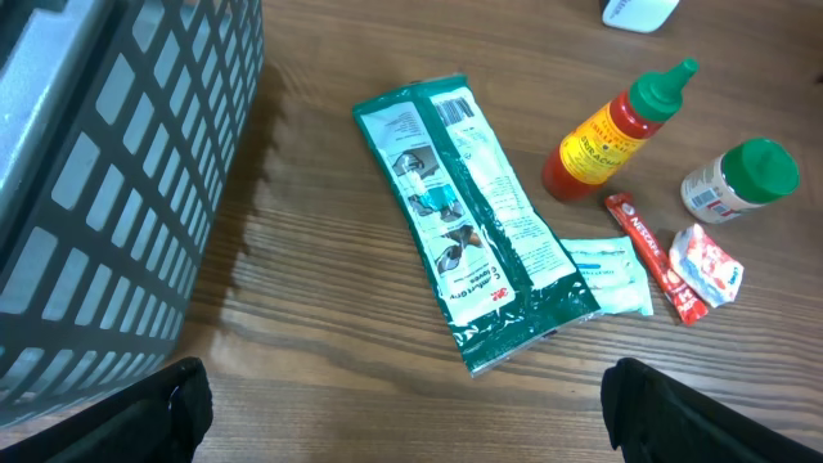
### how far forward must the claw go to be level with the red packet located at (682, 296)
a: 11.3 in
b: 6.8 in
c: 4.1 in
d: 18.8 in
a

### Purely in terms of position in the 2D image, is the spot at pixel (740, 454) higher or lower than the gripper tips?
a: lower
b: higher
a

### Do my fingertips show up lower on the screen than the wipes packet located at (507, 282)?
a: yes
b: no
a

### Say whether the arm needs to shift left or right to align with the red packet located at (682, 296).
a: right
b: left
a

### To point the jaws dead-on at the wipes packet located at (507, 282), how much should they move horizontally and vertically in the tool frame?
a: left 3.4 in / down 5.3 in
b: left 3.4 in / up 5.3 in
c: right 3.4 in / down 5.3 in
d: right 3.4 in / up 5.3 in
c

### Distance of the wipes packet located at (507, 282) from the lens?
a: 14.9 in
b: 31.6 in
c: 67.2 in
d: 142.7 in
a

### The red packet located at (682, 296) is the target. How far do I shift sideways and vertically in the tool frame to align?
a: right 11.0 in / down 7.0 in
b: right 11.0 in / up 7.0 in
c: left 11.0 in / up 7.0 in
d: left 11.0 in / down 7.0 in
a

